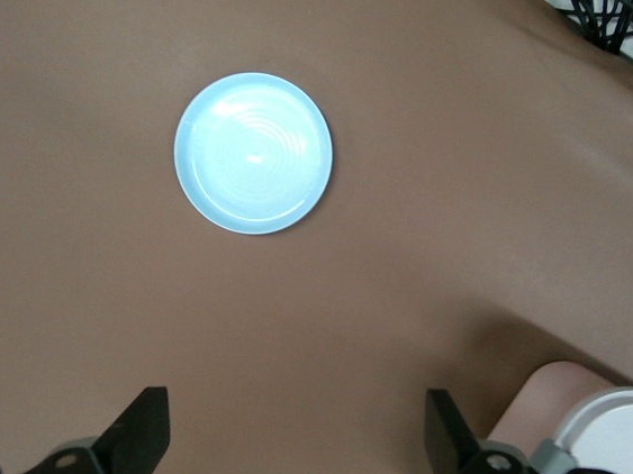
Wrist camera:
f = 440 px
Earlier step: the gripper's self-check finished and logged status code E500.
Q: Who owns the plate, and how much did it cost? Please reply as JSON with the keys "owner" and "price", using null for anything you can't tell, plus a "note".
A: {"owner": null, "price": null, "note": "The photo doesn't show who owns the plate or what it cost."}
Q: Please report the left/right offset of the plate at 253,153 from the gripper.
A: For the plate at 253,153: 0.075 m left.
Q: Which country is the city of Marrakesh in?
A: Morocco
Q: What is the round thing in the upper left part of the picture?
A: It is a light blue plate.
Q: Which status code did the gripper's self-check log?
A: E500
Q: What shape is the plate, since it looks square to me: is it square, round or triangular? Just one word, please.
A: Round
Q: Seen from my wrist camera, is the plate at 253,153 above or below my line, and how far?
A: 0.144 m up.
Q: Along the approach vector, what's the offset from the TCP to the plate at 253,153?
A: 0.371 m in the pointing direction.
